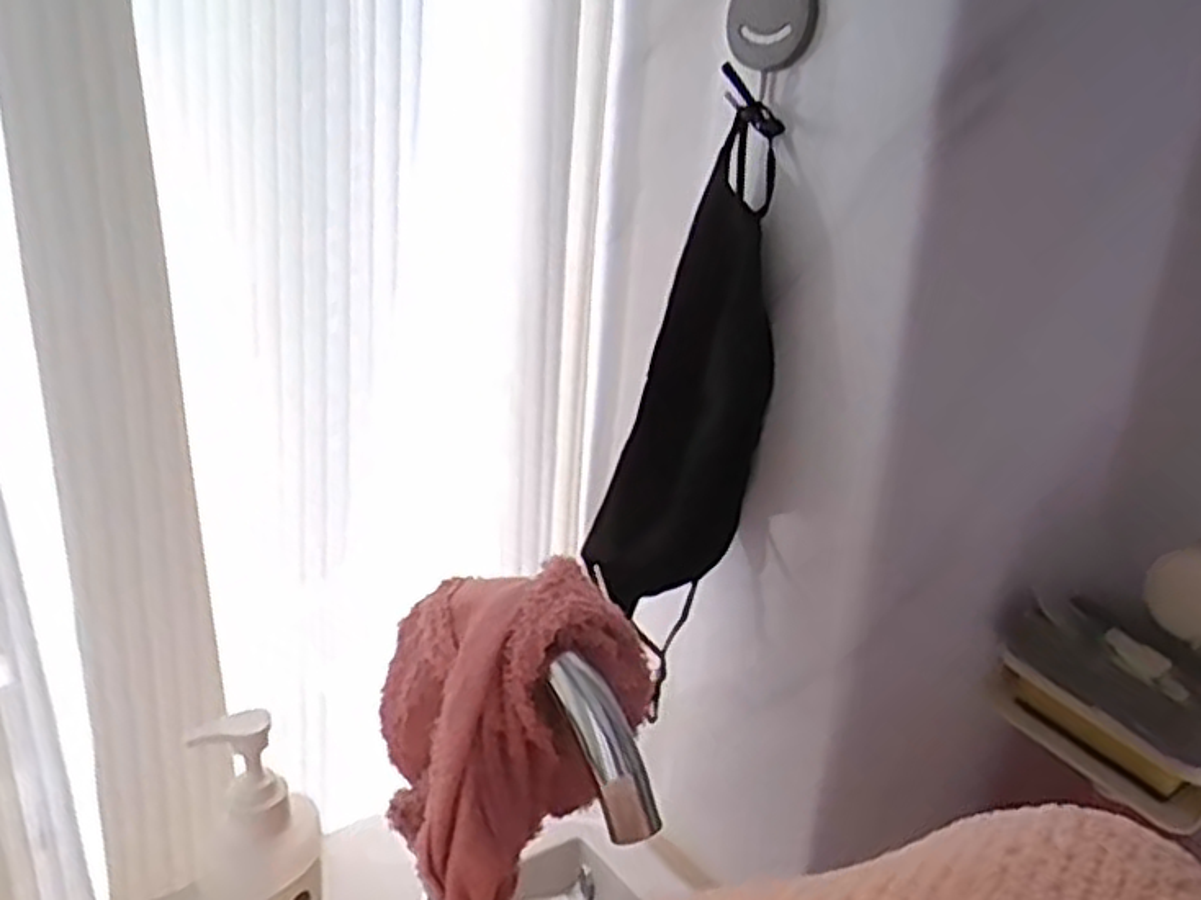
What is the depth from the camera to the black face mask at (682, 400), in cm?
53.6
